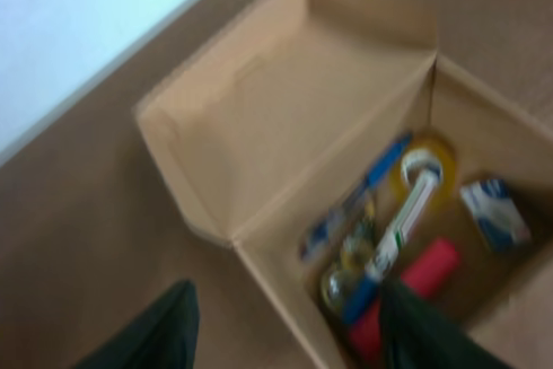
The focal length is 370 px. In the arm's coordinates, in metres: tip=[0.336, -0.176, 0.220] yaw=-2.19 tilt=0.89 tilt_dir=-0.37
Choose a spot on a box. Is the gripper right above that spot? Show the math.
Box: at (321, 76)
Where the gripper would land: (370, 311)
Gap right in the picture ~ -0.019 m
Gap up in the picture ~ 0.170 m
Picture right, in the arm's axes = (cos(yaw), sin(yaw)) = (cos(-2.19), sin(-2.19)) = (-0.580, -0.814)
Picture up, in the arm's axes = (-sin(yaw), cos(yaw)) = (0.814, -0.580)
Move = gap right * picture right + gap up * picture up = -0.019 * (-0.580, -0.814) + 0.170 * (0.814, -0.580) = (0.149, -0.083) m
New position = tip + move = (0.336, -0.176) + (0.149, -0.083) = (0.485, -0.259) m
Length of the move = sqrt(0.149**2 + (-0.083)**2) = 0.171 m
Lined up (within 0.02 m)? 0.171 >= 0.02, so no
